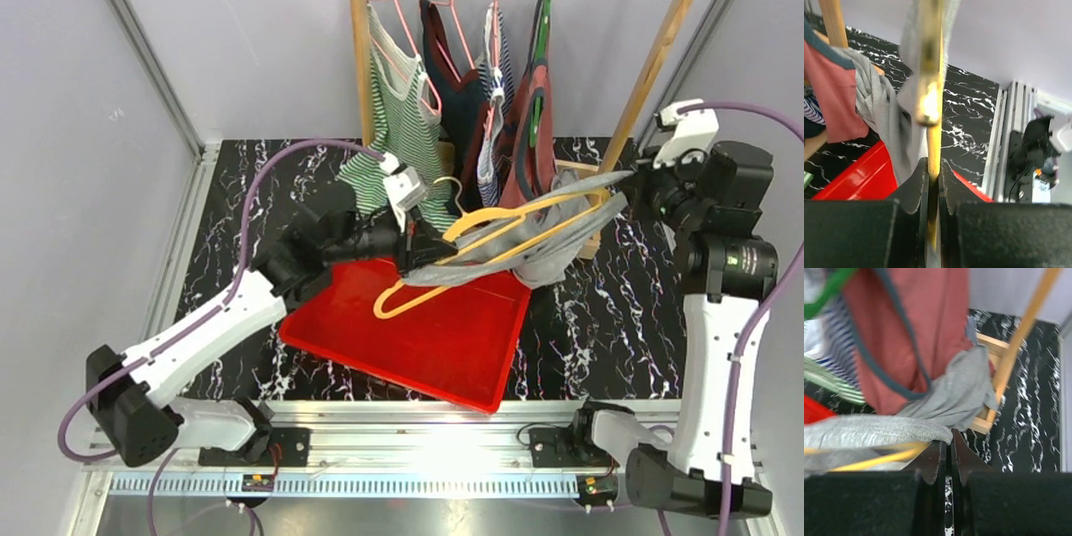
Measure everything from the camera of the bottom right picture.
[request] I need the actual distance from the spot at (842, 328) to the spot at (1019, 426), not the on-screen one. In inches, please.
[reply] 17.1
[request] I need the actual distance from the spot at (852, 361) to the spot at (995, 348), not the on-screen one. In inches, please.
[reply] 14.7
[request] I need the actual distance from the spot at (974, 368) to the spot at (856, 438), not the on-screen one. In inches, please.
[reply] 14.2
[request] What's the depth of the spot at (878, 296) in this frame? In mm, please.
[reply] 283
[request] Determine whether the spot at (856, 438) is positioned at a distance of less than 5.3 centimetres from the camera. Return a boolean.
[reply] false
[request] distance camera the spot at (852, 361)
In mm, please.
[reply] 349
